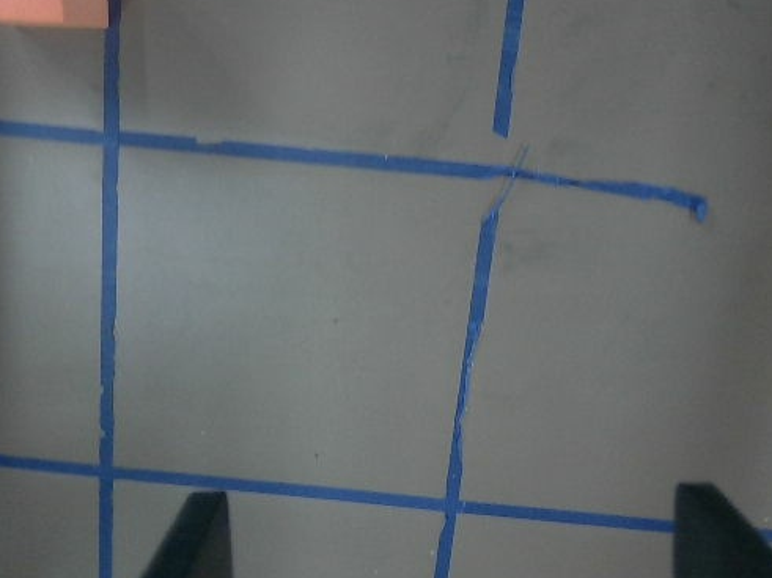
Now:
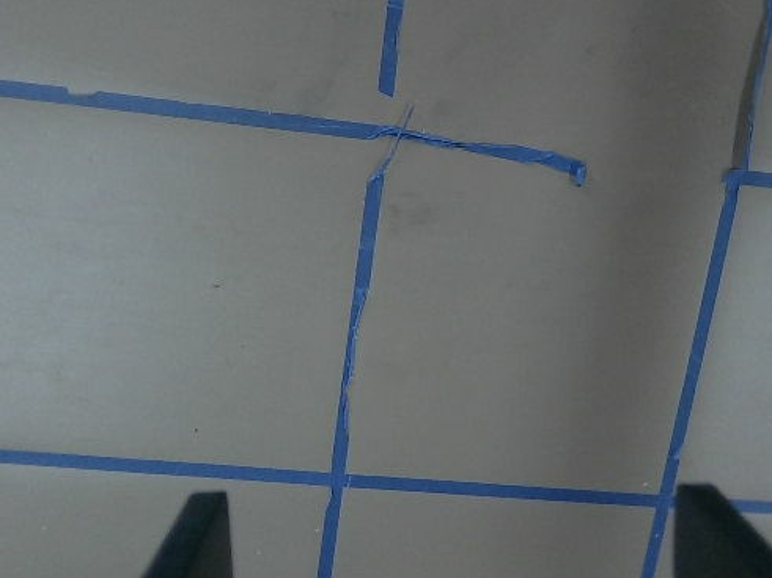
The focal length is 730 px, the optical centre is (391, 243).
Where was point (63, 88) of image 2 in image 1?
[193, 139]
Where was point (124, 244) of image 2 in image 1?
[250, 282]
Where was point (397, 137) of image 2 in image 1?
[511, 176]
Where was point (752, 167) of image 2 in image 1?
out of view
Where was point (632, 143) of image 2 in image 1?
[757, 177]
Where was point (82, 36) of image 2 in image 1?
[209, 88]
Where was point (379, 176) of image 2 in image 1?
[493, 215]
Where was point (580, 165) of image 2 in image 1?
[701, 201]
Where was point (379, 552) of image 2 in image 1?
[492, 576]
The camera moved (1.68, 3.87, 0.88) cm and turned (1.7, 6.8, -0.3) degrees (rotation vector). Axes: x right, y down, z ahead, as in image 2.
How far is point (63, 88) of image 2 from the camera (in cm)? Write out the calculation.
In image 1: (193, 139)
Lens distortion: small
Without the rotation = (193, 139) rotated by (-1.7, -6.8, 0.3) degrees = (98, 156)
Shift in y = 156 - 88 = 68 px
Pixels from centre = 156 - 243 = -87 px
Depth = (focal length * move down - pixels from centre * move ahead) / shift = (730 * 3.87 - (-87) * 0.88) / 68 = (2825.1 - (-76.56)) / 68 = 2901.66 / 68 = 42.7 cm
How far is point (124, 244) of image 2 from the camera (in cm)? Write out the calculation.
In image 1: (250, 282)
Lens distortion: small
Without the rotation = (250, 282) rotated by (-1.7, -6.8, 0.3) degrees = (157, 304)
Shift in y = 304 - 244 = 60 px
Pixels from centre = 304 - 243 = 61 px
Depth = (focal length * move down - pixels from centre * move ahead) / shift = (730 * 3.87 - 61 * 0.88) / 60 = (2825.1 - 53.68) / 60 = 2771.42 / 60 = 46.2 cm
